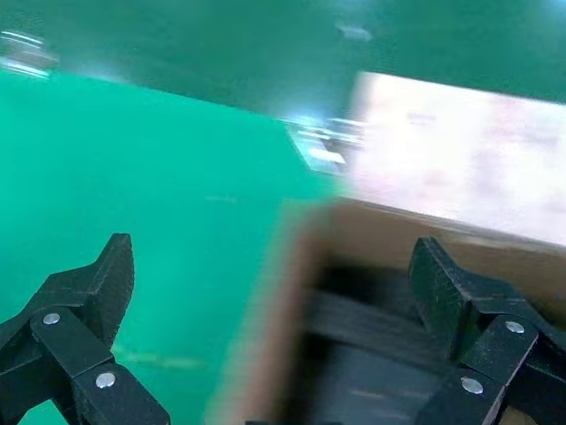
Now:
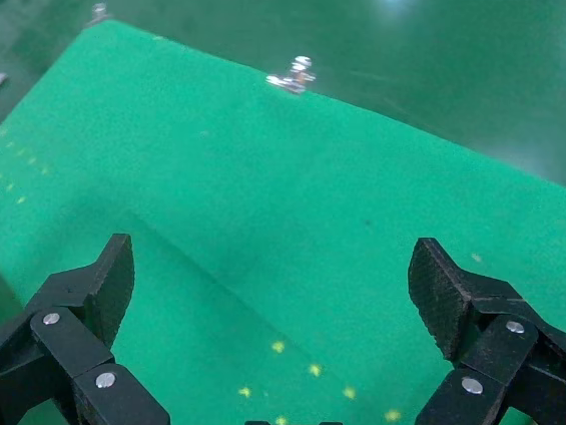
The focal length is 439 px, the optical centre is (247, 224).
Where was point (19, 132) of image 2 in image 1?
out of view
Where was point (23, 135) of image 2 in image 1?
out of view
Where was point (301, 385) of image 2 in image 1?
hidden
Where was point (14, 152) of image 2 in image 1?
out of view
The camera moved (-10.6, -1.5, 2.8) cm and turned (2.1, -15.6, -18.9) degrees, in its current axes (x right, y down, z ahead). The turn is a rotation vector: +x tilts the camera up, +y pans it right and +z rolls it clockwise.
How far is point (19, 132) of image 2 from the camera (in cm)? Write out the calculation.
Same point in image 1: out of view, so can't triangulate
Estimated depth: about 112.5 cm
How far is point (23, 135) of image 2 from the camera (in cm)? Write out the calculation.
Same point in image 1: out of view, so can't triangulate
Estimated depth: about 111.1 cm
